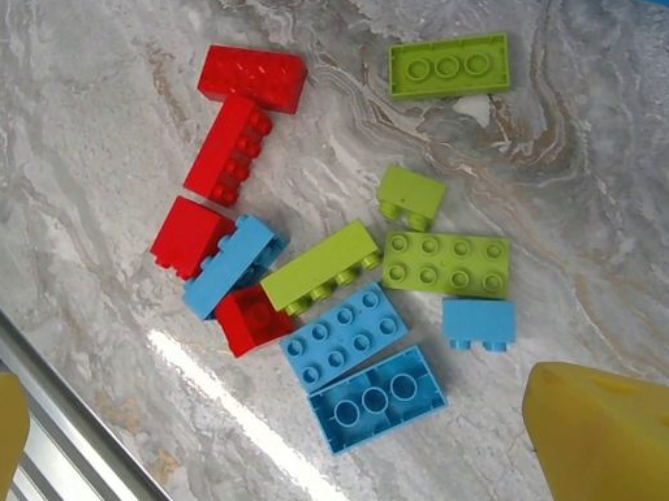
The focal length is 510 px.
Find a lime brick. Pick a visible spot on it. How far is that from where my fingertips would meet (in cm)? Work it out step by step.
Where the fingertips would meet: pixel (275, 392), depth ≈ 9.3 cm
Lime brick: pixel (464, 65), depth ≈ 28.5 cm
Forward = object depth − fingertip depth = 28.5 − 9.3 = 19.2 cm
Right of the fingertips ≈ 10.8 cm
Down from the fingertips ≈ -11.1 cm
Straight-line distance = √(forward² + right² + down²) = √(19.2² + 10.8² + (-11.1)²) = 24.7 cm
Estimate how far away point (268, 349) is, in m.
0.300
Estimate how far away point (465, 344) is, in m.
0.243
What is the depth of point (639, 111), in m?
0.263
